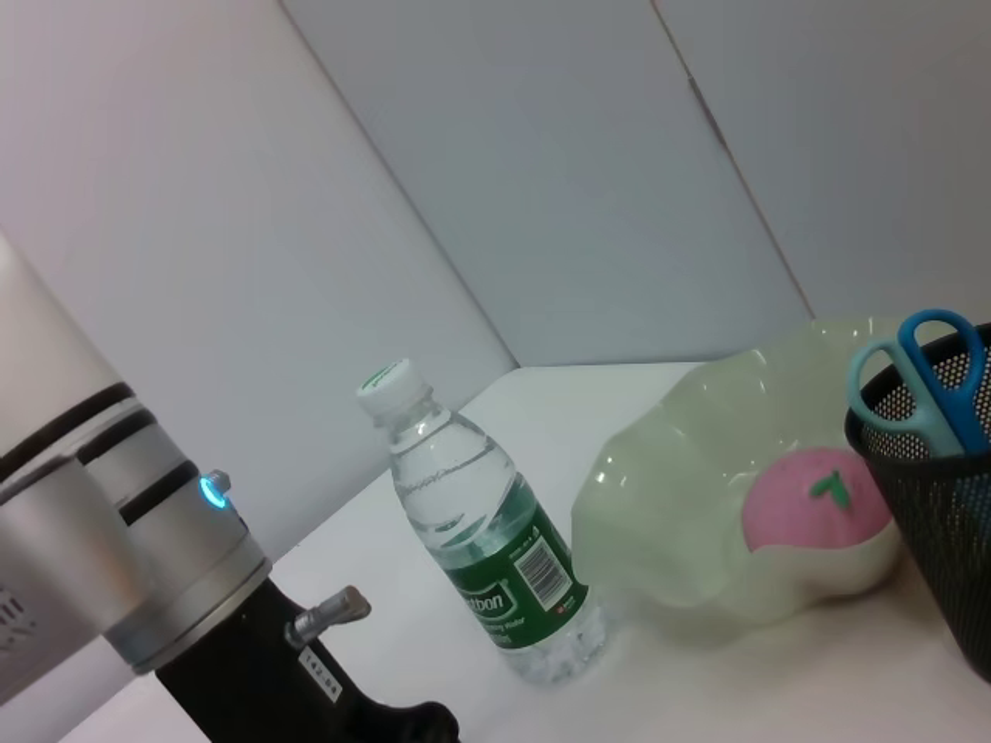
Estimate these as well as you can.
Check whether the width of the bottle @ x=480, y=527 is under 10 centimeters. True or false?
True
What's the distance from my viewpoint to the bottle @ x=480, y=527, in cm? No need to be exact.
44 centimeters
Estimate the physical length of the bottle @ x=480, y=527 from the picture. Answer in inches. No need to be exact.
7 inches
